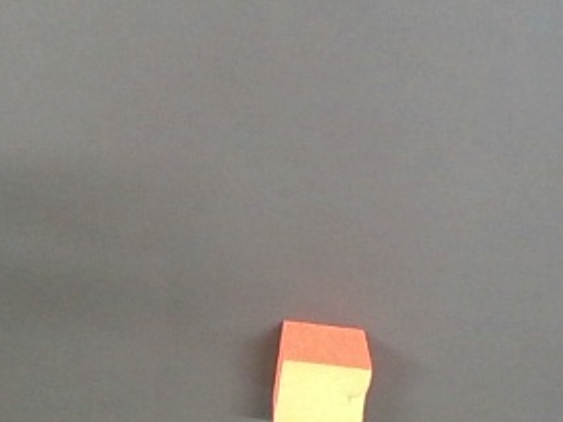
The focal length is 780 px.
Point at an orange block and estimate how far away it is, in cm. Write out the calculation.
Pixel: (322, 367)
Edges: (277, 379), (366, 390)
Apparent size = √((366 − 277)² + (390 − 379)²) = 90 px
Physical size ≈ 6.1 cm
Distance = focal length × physical size / apparent size = 780 × 6.1 / 90 = 52.9 cm
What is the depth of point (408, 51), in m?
0.510
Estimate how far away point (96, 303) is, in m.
0.576
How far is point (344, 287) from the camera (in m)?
0.562
